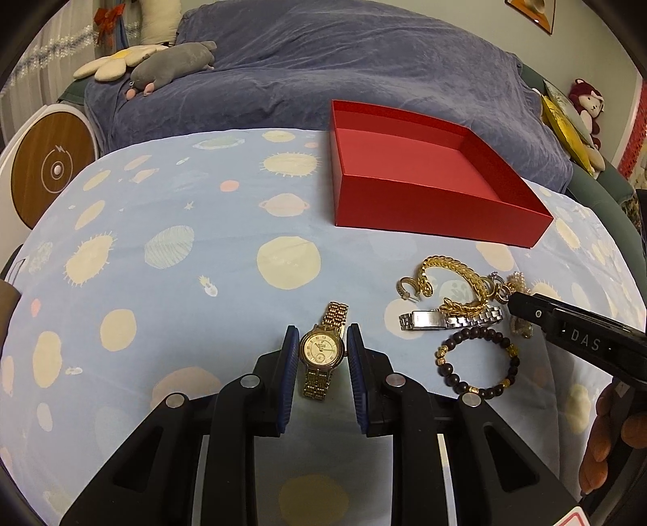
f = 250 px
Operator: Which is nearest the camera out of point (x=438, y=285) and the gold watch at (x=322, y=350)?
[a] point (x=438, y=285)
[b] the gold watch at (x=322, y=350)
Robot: b
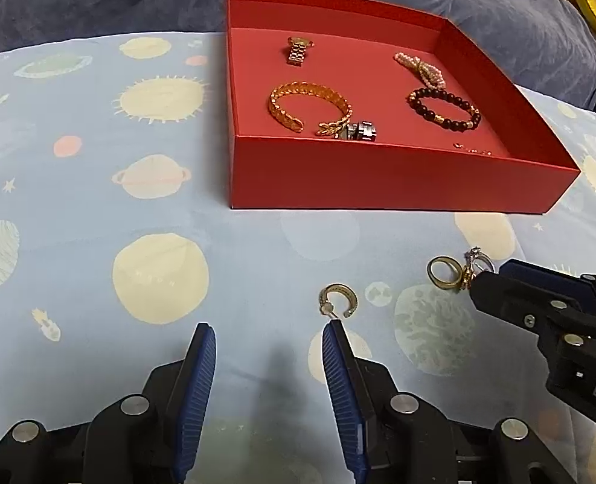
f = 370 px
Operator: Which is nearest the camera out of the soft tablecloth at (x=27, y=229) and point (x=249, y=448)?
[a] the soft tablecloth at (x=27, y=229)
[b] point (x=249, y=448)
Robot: b
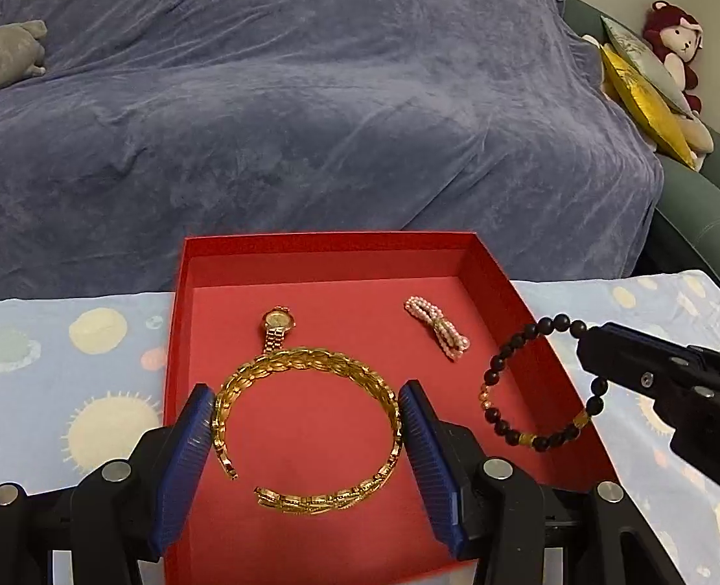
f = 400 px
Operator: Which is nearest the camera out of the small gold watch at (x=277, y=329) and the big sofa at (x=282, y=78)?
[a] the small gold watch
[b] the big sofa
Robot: a
